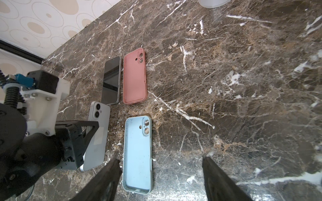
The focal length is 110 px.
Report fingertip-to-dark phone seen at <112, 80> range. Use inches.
12.4

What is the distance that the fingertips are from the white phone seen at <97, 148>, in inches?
9.9

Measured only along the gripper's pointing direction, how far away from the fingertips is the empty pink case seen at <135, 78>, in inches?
9.7

